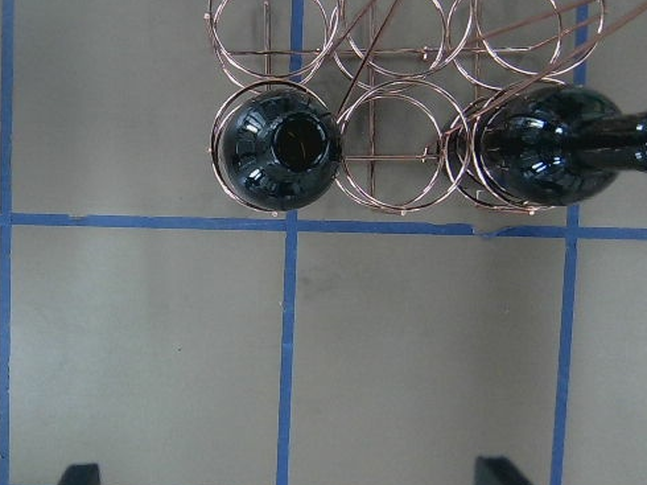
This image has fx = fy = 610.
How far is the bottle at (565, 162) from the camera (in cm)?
35.1
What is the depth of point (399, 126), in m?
0.509
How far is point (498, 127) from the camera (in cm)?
38.1
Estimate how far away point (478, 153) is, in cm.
40.3
